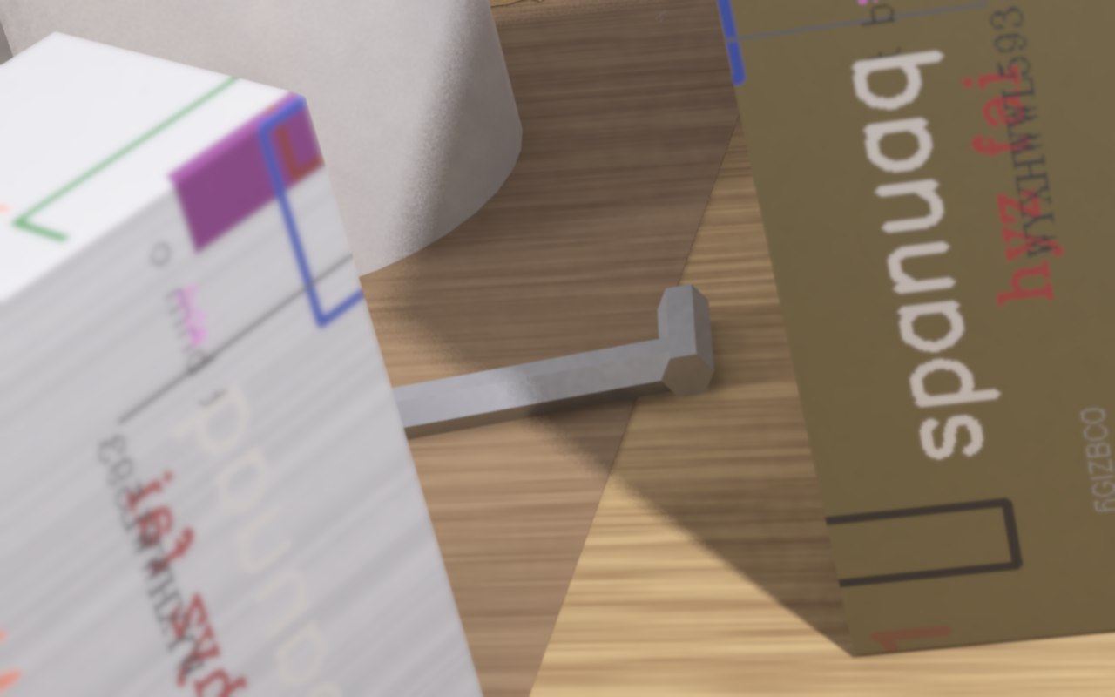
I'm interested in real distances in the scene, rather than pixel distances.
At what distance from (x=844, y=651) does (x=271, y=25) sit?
6.50 inches

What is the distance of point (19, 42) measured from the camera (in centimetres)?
55.3

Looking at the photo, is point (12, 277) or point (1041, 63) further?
point (1041, 63)

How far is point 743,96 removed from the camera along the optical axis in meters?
0.387

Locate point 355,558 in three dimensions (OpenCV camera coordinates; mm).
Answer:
(-19, 20, 282)

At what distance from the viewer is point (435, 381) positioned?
0.508 metres

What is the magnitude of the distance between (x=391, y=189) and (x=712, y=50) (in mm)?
85

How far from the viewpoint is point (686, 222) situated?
55.0 cm

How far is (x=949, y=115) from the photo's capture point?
38.5 cm

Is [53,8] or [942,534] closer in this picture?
[942,534]

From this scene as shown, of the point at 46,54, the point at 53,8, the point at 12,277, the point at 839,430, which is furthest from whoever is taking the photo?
the point at 53,8

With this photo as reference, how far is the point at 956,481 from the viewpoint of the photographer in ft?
1.365

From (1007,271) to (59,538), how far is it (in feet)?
0.576

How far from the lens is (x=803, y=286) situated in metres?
0.401

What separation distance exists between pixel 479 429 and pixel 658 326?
0.117ft

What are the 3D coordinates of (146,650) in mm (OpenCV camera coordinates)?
(-36, 26, 265)

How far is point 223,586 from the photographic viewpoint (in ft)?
0.887
